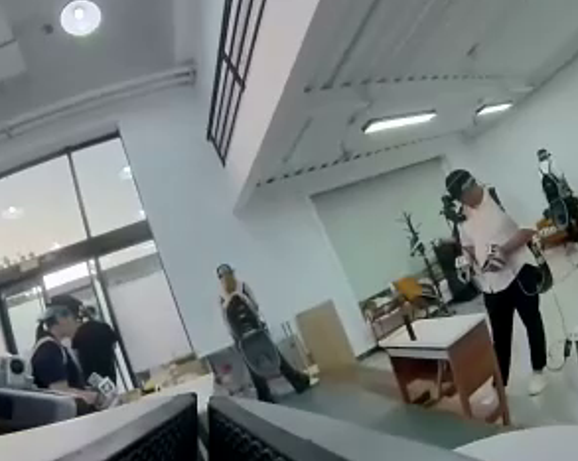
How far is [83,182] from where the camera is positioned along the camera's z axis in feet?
12.520

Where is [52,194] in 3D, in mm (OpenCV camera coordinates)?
(-3524, -632, 3596)

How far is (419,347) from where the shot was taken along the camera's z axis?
5.725 feet

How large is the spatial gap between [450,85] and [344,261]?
2.895 m

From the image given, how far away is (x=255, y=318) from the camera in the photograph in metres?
2.954

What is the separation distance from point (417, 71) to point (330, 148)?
1531 millimetres

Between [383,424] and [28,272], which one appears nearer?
[383,424]

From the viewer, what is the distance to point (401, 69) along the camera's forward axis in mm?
3063

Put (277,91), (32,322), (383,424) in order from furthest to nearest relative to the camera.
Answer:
(32,322), (277,91), (383,424)

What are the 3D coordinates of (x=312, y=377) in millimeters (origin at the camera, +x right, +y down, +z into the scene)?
(365, 1850, 3634)

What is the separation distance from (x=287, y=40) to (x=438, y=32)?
5.887ft

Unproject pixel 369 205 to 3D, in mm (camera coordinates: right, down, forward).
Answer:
(1376, -419, 5219)

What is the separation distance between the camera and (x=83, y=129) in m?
3.760

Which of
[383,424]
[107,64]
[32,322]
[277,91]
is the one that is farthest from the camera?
[107,64]

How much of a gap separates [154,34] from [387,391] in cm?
514.2

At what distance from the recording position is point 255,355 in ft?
9.199

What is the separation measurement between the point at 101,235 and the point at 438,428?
4276 millimetres

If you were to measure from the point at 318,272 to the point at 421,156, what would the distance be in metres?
3.359

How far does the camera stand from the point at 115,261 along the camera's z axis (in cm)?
368.6

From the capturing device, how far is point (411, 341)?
1.850 meters

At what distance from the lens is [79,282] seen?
3.404 metres

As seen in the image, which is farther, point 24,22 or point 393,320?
point 393,320

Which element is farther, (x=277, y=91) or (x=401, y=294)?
(x=401, y=294)
